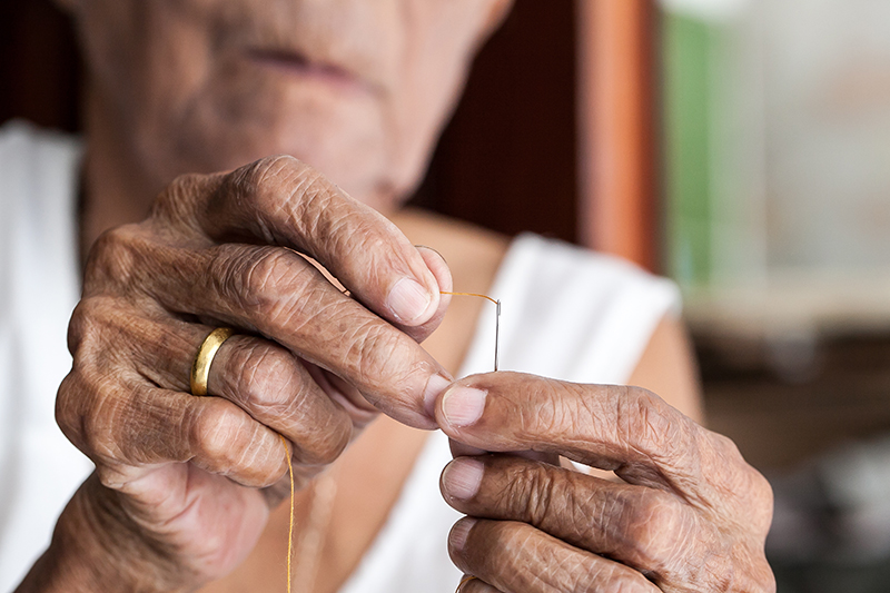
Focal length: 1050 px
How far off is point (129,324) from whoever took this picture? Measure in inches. 10.1in from the camera.
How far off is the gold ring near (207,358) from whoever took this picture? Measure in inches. 9.7in from the camera.
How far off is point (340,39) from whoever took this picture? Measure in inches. 14.2in from the camera.
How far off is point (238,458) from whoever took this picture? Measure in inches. 9.6in from the camera.
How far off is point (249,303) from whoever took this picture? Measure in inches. 9.4in from the camera.
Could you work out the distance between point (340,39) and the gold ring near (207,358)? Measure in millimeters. It comes to 154mm.
